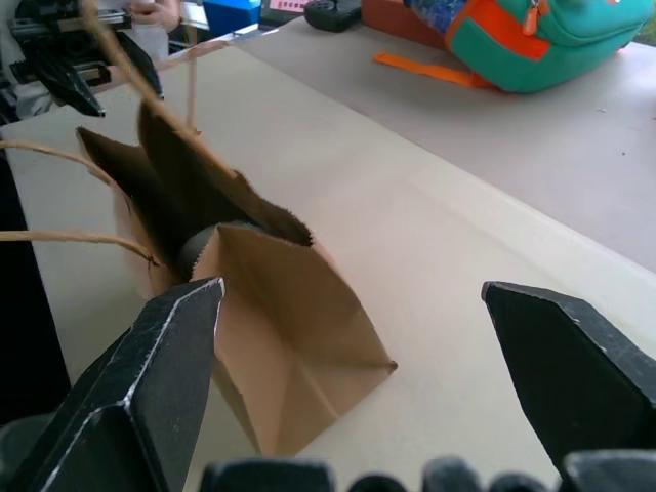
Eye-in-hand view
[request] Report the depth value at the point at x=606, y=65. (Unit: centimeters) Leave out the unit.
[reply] 51.4
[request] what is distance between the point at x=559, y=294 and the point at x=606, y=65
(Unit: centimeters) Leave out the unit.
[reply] 59.0
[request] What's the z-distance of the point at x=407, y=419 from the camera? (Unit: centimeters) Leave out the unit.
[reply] 24.6
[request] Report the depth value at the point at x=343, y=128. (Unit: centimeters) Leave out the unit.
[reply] 48.3
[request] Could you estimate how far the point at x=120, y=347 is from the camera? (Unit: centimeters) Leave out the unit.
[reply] 6.6
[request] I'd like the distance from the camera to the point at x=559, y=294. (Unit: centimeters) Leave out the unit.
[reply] 8.2
